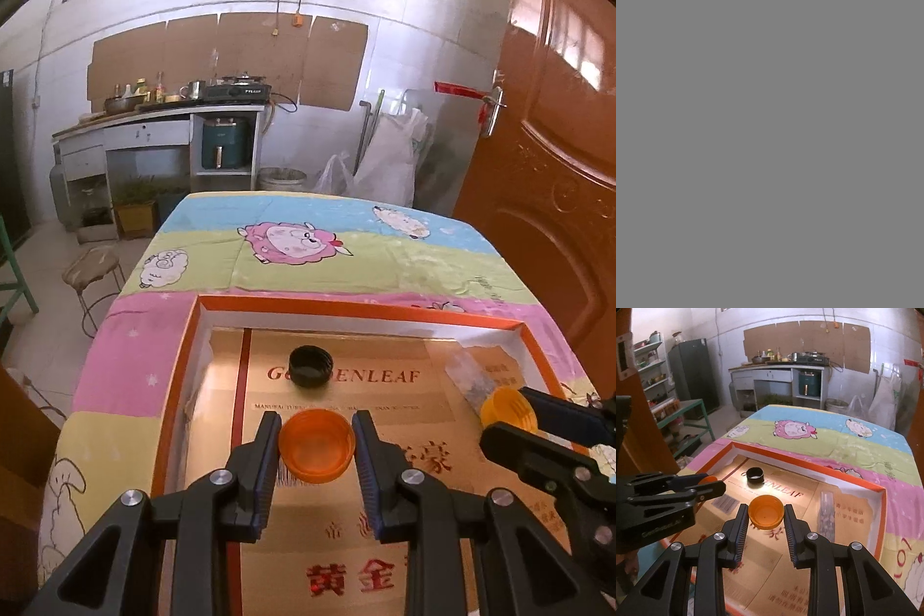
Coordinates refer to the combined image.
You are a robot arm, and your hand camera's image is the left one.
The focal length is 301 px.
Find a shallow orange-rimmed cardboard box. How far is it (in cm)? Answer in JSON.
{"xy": [350, 308], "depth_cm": 22.6}
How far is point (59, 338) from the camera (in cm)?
93.4
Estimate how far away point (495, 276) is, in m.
0.382
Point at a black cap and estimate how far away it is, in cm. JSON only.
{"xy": [311, 366], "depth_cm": 20.7}
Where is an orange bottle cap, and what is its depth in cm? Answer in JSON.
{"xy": [316, 447], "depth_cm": 11.3}
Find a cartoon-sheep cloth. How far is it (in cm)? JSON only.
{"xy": [321, 245], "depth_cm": 34.5}
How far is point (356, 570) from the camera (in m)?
0.126
